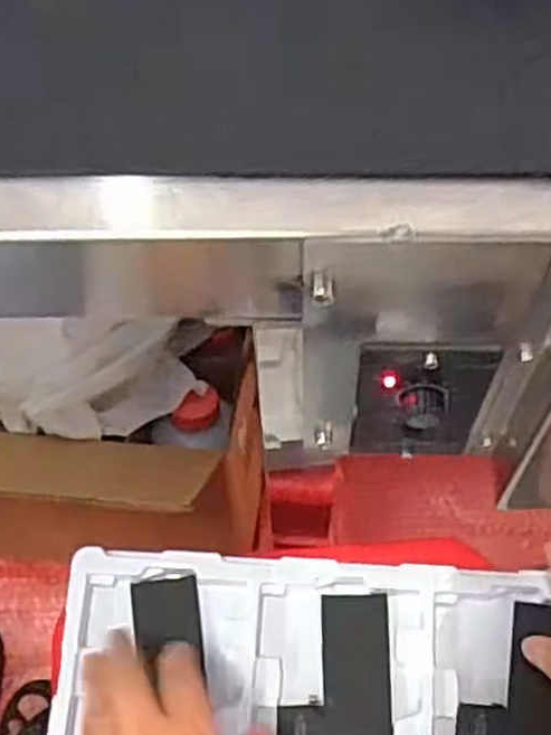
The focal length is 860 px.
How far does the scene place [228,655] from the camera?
0.472 meters

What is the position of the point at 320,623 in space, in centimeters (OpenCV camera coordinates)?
(2.6, 14.9, 48.2)

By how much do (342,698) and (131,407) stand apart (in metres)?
0.402

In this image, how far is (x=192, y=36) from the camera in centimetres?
40.6

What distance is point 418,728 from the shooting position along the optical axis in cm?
44.8

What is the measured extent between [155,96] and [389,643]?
0.994ft

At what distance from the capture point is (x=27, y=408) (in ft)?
2.513

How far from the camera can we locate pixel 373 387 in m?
0.391

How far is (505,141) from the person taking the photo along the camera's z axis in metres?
0.417

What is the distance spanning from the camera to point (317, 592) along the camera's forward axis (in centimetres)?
49.0

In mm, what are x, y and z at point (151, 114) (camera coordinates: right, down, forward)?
(-54, -104, 411)

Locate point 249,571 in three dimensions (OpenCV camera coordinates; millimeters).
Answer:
(-15, 121, 494)

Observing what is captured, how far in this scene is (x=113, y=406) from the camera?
2.577ft

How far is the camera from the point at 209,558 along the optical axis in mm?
496
